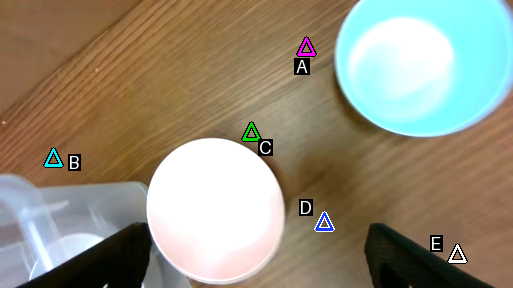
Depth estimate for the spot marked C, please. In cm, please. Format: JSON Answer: {"value_cm": 25.6}
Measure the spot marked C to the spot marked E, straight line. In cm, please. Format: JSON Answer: {"value_cm": 21.1}
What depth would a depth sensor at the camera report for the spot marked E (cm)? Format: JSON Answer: {"value_cm": 22.3}
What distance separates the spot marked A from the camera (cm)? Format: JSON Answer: {"value_cm": 24.6}
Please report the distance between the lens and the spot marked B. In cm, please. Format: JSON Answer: {"value_cm": 29.8}
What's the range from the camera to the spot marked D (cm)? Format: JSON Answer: {"value_cm": 24.3}
